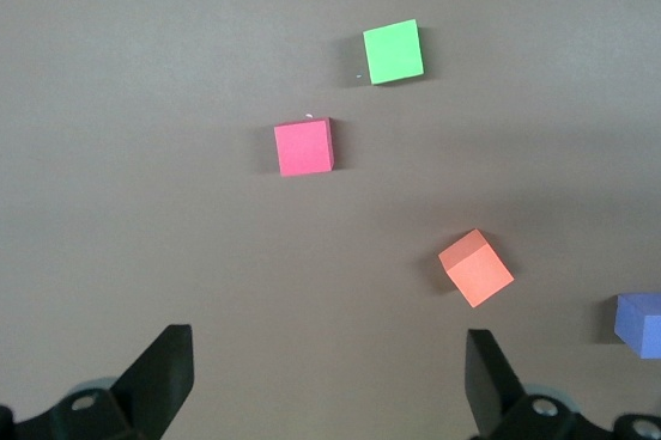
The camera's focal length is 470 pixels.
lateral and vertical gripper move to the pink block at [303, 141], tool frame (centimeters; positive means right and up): -5, 7
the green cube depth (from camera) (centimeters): 52
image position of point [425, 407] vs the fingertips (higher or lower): lower
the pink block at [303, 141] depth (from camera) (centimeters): 54
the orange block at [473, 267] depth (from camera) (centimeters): 56
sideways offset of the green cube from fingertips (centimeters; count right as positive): 5
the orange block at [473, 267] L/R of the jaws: right
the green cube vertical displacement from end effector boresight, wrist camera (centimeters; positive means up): 17
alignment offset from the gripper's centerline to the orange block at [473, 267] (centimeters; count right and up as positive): 15, -8
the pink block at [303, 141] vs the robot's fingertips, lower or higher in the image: higher
